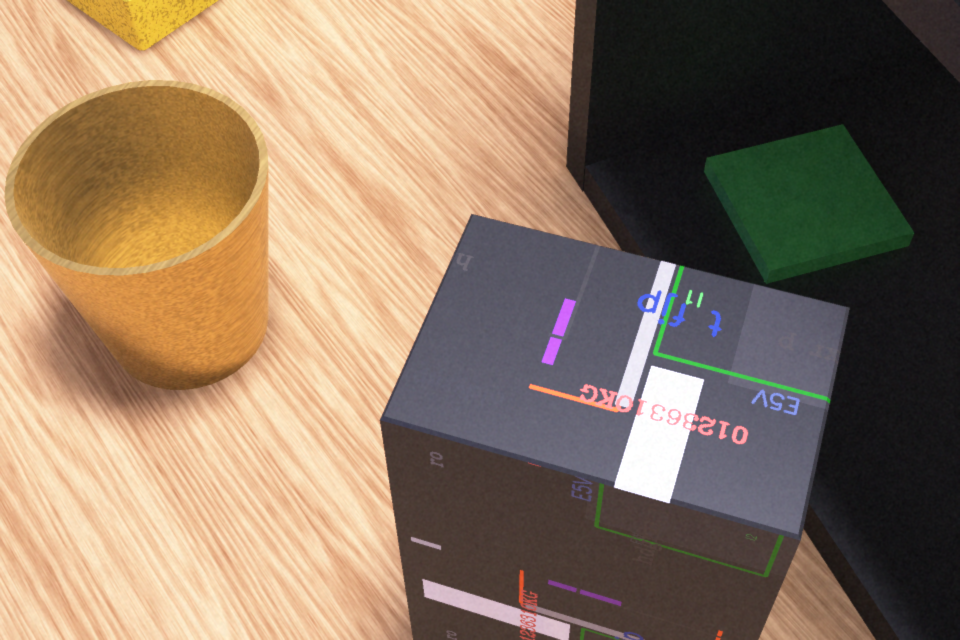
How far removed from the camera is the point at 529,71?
592 mm

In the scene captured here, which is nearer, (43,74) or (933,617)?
(933,617)

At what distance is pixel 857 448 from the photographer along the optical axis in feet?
1.50

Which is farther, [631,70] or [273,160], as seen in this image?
[273,160]

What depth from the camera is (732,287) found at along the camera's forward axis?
299mm

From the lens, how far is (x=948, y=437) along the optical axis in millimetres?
458

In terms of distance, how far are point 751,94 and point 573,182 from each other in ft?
0.28

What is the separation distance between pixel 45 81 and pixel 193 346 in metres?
0.20

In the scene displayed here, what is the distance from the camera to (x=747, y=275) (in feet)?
1.65

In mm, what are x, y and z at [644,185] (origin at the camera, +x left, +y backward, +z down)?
(-68, -529, -56)

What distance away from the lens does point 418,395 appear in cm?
28.3

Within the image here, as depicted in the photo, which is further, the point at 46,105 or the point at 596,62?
the point at 46,105

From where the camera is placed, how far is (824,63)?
0.55 metres

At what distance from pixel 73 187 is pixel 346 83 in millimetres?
159

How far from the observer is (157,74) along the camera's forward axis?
59.5 centimetres

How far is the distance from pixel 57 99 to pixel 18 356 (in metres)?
0.14

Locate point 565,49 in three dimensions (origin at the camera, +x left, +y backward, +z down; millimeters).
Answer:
(-40, -600, -127)
